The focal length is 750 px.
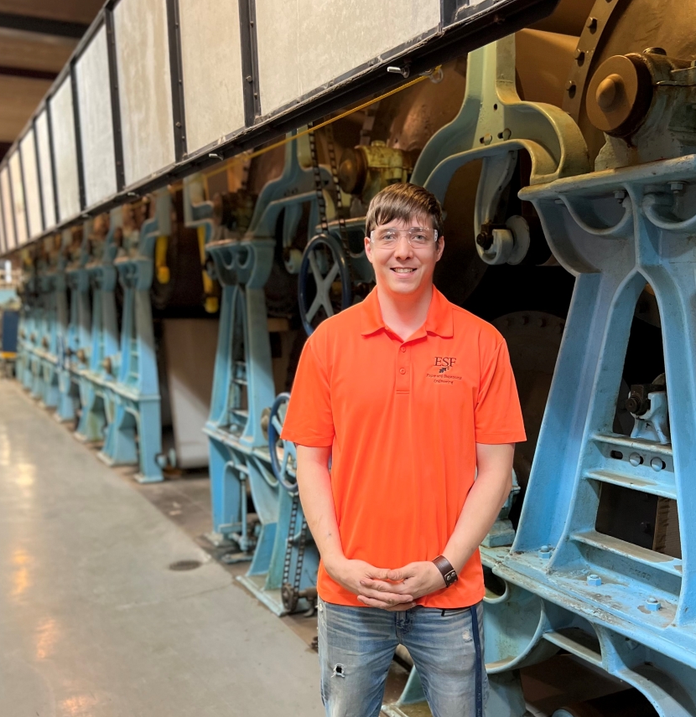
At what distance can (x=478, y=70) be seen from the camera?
231cm

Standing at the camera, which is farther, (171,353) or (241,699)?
(171,353)

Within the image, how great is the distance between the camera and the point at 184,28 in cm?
332

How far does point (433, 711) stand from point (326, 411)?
0.73 meters

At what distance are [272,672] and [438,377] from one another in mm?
2009

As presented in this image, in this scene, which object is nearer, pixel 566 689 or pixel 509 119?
pixel 509 119

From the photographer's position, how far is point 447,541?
5.27 feet

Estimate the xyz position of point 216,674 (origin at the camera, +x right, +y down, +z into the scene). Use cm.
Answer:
(-54, 130, 306)

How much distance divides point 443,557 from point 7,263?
73.1 feet

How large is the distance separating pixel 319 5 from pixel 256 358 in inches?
89.7

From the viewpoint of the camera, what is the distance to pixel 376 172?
281 cm

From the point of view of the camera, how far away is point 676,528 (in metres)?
2.06

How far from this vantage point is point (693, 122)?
1759 millimetres

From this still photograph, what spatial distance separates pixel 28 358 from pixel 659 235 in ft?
38.9

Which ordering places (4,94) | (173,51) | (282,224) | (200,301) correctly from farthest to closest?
1. (4,94)
2. (200,301)
3. (282,224)
4. (173,51)

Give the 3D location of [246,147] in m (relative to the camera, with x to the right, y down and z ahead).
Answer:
(-0.39, -0.82, 2.93)

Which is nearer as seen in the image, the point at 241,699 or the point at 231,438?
the point at 241,699

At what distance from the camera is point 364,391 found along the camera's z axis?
160 cm

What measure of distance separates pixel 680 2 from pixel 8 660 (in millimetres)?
3433

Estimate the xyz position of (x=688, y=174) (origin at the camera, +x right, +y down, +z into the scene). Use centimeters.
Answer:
(73, -39, 164)

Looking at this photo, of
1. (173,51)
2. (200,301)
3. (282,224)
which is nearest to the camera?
(173,51)

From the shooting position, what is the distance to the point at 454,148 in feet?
8.11

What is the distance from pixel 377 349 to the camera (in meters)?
1.62
